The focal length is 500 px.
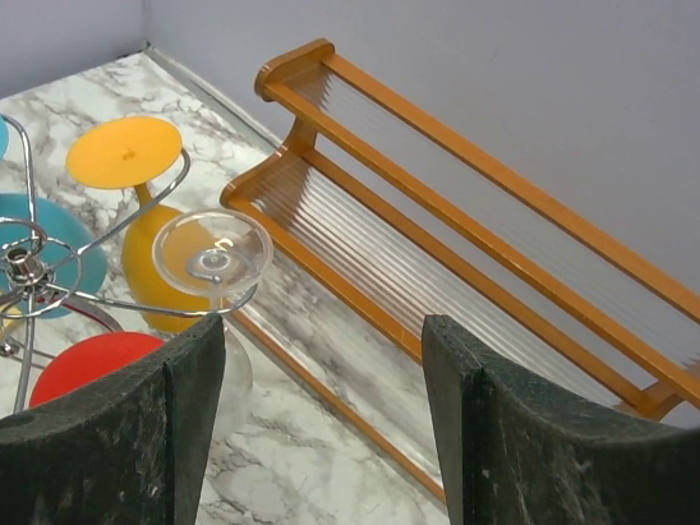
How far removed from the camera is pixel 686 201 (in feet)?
1.632

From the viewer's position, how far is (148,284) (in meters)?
0.392

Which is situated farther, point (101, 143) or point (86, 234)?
point (86, 234)

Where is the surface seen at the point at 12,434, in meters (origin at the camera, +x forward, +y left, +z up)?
(0.065, 0.044, -0.023)

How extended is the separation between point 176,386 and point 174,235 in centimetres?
21.2

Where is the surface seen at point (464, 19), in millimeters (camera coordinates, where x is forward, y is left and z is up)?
(549, -126, 267)

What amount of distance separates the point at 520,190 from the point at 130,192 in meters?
0.551

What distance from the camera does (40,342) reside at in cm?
57.8

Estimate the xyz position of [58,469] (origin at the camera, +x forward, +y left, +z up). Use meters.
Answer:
(0.060, 0.035, -0.025)

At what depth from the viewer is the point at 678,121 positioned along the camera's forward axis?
18.34 inches

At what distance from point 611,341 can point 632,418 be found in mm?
357

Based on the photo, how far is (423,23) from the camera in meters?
0.583

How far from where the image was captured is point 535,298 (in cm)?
57.2

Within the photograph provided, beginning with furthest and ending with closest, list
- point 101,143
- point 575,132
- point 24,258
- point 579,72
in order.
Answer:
point 575,132
point 579,72
point 101,143
point 24,258

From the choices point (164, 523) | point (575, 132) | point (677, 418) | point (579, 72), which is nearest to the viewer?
point (164, 523)

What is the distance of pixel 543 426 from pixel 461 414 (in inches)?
1.50

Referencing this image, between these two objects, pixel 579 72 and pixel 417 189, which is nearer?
pixel 417 189

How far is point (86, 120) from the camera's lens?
0.799 meters

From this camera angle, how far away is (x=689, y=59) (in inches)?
17.20

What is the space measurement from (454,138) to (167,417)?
442 mm

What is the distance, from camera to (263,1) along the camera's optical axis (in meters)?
0.729

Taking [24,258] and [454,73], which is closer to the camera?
[24,258]

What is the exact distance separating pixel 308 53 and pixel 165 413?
468 millimetres
